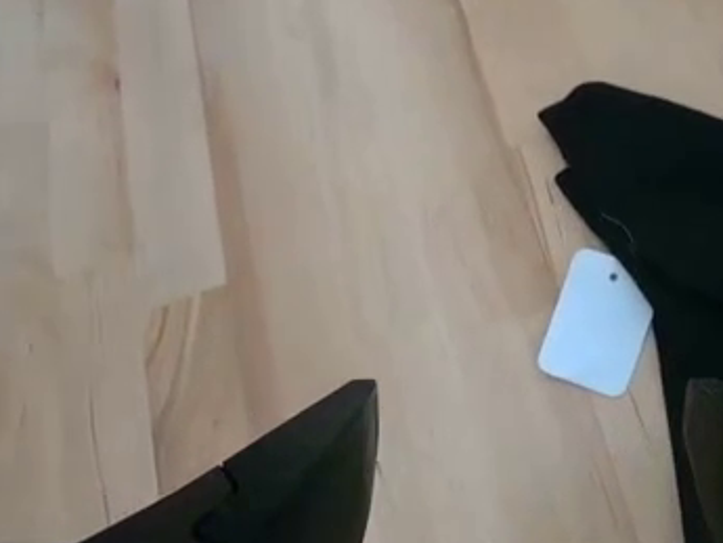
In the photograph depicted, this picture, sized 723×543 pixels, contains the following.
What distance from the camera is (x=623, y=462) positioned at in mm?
232

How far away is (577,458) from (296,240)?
0.157 metres

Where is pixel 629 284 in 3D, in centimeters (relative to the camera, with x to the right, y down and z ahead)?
(10.3, 0.5, 24.9)

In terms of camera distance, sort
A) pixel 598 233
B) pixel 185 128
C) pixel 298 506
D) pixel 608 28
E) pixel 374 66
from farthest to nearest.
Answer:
1. pixel 185 128
2. pixel 374 66
3. pixel 608 28
4. pixel 598 233
5. pixel 298 506

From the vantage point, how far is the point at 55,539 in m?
0.319

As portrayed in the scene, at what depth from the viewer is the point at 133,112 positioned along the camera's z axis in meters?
0.387

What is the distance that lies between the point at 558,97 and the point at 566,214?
0.056 m

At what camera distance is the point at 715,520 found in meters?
0.088

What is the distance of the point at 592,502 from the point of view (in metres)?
0.233

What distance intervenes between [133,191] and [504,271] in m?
0.199

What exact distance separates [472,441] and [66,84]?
0.309 m

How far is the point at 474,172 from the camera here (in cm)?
29.3

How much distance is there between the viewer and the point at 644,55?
0.278m

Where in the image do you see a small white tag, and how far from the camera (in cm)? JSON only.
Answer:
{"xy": [596, 323], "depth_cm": 25.0}

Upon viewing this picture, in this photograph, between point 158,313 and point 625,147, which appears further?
point 158,313

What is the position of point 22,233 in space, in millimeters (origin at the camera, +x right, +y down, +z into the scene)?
(-173, -19, 390)

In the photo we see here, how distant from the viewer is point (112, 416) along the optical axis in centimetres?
32.9

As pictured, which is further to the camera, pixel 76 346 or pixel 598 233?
pixel 76 346
